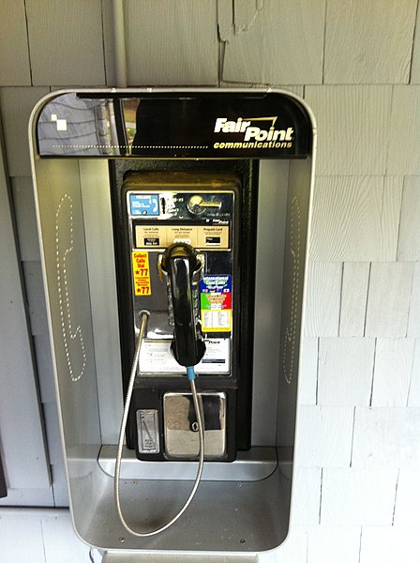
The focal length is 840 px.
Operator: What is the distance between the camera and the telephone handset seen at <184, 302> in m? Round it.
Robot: 1.4 m
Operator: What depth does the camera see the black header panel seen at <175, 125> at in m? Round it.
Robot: 1.3 m
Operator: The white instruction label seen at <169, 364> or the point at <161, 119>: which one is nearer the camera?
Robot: The point at <161, 119>
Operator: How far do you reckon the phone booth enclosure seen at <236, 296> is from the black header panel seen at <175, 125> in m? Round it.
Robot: 0.3 m
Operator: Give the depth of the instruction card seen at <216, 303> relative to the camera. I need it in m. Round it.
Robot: 1.4 m
